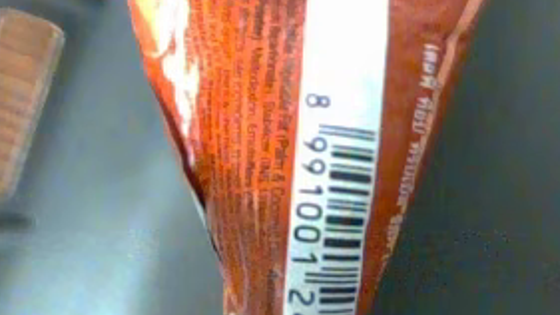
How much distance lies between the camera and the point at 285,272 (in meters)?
0.072

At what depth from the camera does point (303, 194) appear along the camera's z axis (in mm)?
70

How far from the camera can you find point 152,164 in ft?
0.420

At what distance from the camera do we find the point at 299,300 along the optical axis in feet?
0.235

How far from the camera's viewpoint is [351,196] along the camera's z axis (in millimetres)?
70
